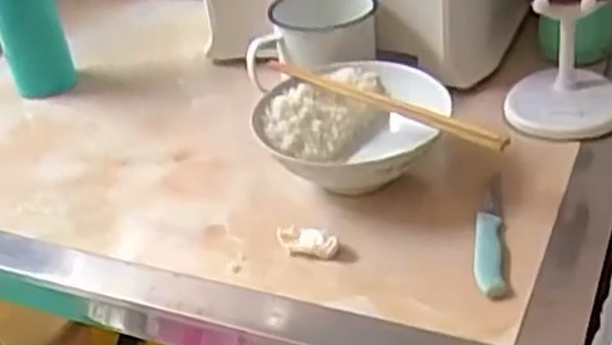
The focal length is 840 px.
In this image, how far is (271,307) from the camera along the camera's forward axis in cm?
56.3

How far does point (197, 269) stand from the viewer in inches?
23.95

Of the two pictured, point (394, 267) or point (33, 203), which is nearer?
point (394, 267)

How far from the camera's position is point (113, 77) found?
873 mm

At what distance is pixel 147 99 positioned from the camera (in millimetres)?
834

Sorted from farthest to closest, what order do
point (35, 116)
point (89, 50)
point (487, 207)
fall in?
point (89, 50) → point (35, 116) → point (487, 207)

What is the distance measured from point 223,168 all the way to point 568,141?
0.285 meters

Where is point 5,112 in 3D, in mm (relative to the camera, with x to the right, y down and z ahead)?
(-296, -59, 827)

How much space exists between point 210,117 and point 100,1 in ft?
1.070

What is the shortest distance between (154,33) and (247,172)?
1.031ft

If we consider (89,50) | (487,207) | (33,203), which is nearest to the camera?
(487,207)

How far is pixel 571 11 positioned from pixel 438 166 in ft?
0.529

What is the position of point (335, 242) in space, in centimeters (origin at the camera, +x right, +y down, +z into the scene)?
(2.1, 4.9, 58.6)

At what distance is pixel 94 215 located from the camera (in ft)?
2.207

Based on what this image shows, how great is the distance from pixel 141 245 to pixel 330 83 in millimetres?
201

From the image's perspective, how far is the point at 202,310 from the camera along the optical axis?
56.6 cm

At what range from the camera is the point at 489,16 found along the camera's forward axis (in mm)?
861

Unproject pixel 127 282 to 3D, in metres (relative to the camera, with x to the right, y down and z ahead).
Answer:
(-0.129, 0.080, 0.601)

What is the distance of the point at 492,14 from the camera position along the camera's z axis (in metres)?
0.860

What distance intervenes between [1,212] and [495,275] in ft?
1.325

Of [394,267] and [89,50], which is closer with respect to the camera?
[394,267]

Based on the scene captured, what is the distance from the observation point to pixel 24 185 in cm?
72.2

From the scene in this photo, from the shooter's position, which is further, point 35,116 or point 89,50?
point 89,50
